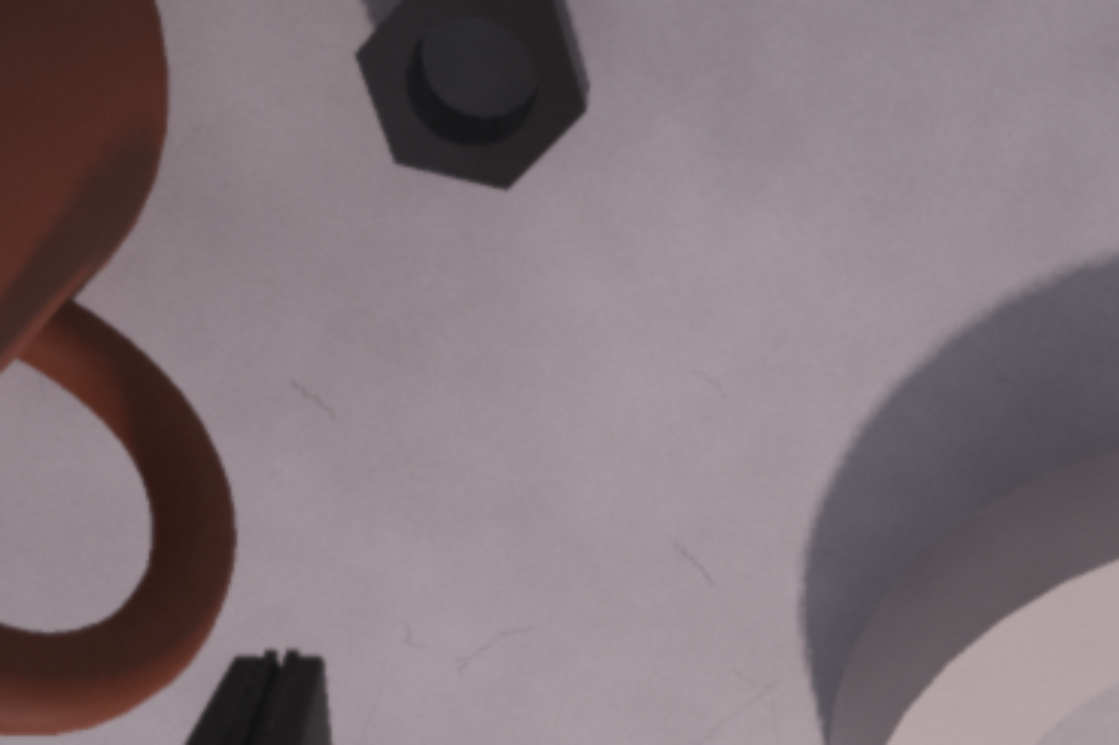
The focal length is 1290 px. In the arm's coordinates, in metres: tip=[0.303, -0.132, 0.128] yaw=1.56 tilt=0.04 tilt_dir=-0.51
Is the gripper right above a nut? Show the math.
Nut: at (451, 129)
Going straight down, the gripper lands at: (415, 329)
Offset right in the picture ≈ 0.008 m
Offset up in the picture ≈ 0.033 m
Picture right, in the arm's axes = (cos(yaw), sin(yaw)) = (cos(1.56), sin(1.56)) = (0.011, 1.000)
Picture up, in the arm's axes = (-sin(yaw), cos(yaw)) = (-1.000, 0.011)
Move = offset right × picture right + offset up × picture up = 0.008 × (0.011, 1.000) + 0.033 × (-1.000, 0.011) = (-0.033, 0.008) m
Target = tip + move = (0.303, -0.132) + (-0.033, 0.008) = (0.270, -0.124) m
Length of the move = √((-0.033)² + 0.008²) = 0.034 m
Lined up (within 0.02 m)? 0.034 ≥ 0.02, so no
